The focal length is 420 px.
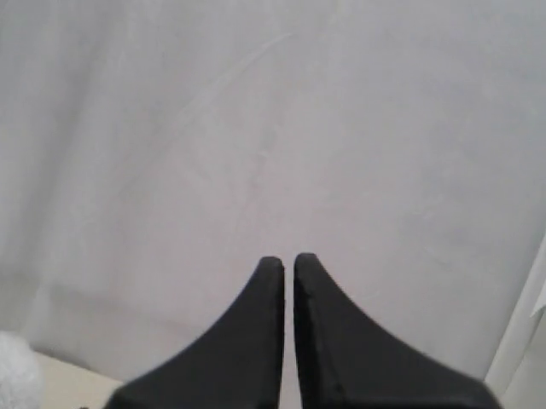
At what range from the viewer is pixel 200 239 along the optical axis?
71.1 cm

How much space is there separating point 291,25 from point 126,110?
30.9cm

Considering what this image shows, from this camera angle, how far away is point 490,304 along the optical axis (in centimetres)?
70.1

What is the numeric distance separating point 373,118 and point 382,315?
329 millimetres

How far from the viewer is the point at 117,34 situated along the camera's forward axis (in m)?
0.703

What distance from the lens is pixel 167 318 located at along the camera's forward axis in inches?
28.30

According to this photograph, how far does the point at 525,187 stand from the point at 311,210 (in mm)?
351

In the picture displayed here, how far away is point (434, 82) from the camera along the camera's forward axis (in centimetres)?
69.9

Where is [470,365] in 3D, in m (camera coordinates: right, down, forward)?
(0.328, 0.296, 0.703)

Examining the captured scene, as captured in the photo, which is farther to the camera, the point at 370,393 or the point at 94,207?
the point at 94,207

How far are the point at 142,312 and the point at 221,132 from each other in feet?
1.096

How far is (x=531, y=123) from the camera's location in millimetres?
697

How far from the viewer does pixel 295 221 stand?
706 millimetres

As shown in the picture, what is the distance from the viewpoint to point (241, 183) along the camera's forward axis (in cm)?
70.6

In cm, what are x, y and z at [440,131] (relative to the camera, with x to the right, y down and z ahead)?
(27.8, -9.3, 69.8)

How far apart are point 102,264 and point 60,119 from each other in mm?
252

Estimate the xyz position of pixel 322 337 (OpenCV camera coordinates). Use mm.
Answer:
(9, 26, 73)

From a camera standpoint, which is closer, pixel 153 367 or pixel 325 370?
pixel 325 370

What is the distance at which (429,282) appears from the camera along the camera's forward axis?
2.304 ft

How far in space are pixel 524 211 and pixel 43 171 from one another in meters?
0.800

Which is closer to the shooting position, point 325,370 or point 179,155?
point 325,370
